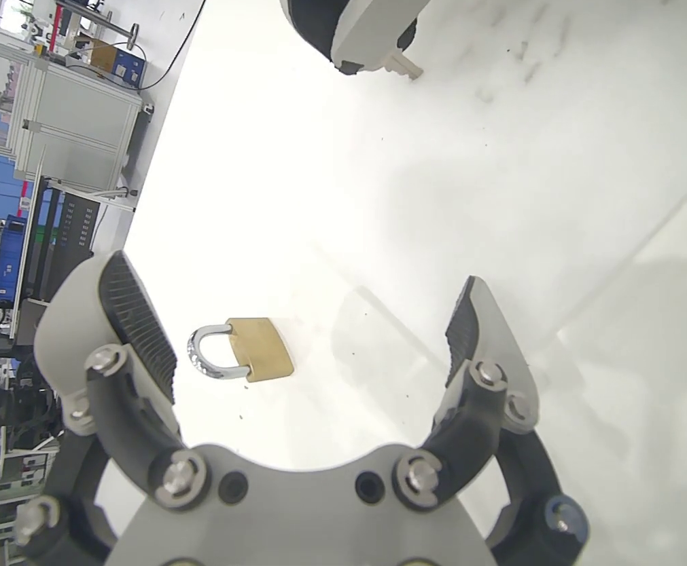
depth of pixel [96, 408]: 5.9 cm
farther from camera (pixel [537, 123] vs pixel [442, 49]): pixel [442, 49]
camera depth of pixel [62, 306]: 7.3 cm
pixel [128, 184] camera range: 292.8 cm
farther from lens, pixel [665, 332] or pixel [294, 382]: pixel [294, 382]
